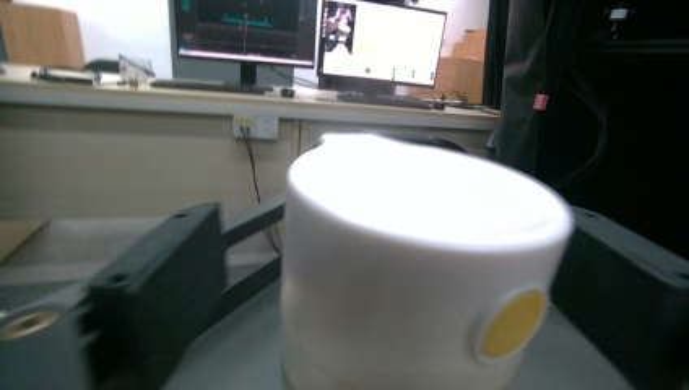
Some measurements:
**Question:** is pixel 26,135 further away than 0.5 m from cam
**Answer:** Yep

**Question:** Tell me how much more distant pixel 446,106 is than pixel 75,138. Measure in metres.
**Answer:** 0.55

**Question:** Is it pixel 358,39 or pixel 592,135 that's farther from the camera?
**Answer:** pixel 358,39

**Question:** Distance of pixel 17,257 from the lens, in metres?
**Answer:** 1.45

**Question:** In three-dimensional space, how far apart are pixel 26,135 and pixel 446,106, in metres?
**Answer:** 1.70

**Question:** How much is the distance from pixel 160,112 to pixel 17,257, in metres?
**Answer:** 0.90

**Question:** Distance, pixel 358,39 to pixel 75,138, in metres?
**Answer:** 1.20

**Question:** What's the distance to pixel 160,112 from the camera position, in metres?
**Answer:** 1.27

